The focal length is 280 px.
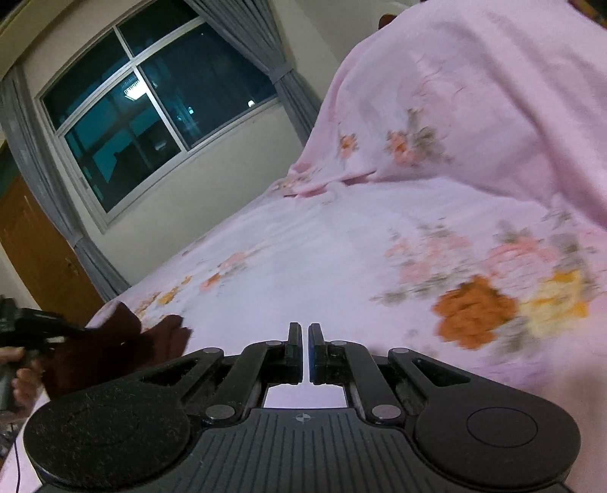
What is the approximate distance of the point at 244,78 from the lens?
1619mm

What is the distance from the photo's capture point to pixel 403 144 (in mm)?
355

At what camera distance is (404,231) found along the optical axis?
1.018 ft

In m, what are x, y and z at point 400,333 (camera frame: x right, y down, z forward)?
(0.072, 0.053, 0.196)

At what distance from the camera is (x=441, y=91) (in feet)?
0.80

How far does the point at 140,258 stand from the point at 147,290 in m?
1.23

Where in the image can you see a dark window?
[151, 110]

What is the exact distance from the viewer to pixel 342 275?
0.31 m

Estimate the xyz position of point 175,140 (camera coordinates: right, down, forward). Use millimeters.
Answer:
(-876, -843, 1710)

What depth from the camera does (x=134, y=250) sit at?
1861 millimetres

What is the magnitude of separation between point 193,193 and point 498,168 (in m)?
1.88

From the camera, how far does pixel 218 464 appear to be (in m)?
0.04

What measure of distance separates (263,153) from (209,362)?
1874 mm

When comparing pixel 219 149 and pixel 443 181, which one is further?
pixel 219 149

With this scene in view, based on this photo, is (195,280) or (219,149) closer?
(195,280)

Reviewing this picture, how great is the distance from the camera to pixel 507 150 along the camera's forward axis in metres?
0.21

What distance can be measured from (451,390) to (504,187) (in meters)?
0.28

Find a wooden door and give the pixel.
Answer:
(34, 250)

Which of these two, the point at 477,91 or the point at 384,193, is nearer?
the point at 477,91
